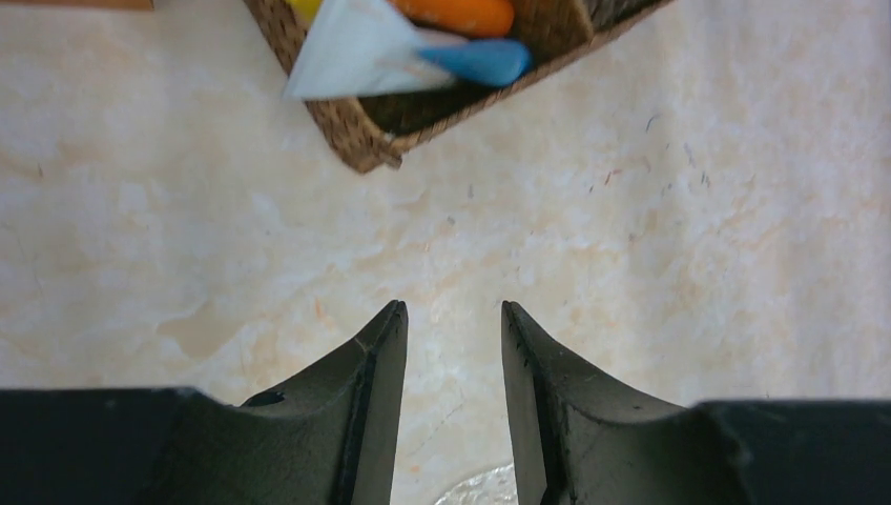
Input: What's the horizontal offset of the basket at (372, 126) from the tool tip in this view? Report lengths in centimetres.
Output: left 3.9
Input: In gripper-forward terms, how far away is the basket at (372, 126) from the tips? Report lengths in centimetres.
Output: 10.4
